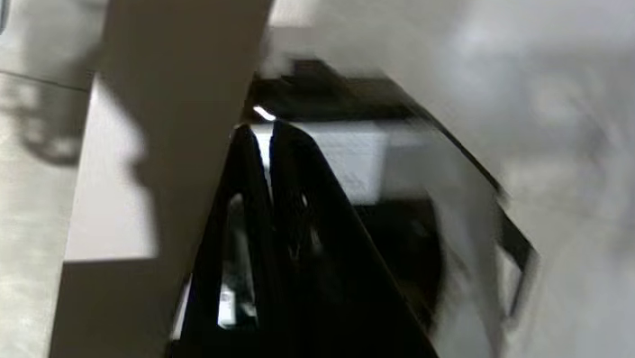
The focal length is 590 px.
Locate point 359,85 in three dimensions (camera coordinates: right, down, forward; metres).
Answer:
(0.060, -0.142, 0.902)

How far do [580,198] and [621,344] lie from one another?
408 mm

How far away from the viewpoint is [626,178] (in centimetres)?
109.2

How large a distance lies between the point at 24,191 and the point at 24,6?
0.969 feet

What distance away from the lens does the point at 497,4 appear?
0.90 metres

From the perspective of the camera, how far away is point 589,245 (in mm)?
1167

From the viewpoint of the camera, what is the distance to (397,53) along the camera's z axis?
91.6 centimetres

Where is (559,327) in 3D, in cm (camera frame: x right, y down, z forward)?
(48.7, 30.4, 127.9)

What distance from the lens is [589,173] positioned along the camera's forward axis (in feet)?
3.54

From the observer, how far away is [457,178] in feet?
2.39

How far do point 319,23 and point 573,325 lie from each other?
0.84 m

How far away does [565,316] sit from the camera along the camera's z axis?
4.135 feet

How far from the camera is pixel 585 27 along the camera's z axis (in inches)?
36.76

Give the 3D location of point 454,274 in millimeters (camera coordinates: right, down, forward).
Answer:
(165, 118, 756)

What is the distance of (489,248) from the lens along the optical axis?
0.75 meters

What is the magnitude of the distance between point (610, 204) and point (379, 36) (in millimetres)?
544

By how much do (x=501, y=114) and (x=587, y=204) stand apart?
265 mm

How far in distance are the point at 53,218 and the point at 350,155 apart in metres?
0.54
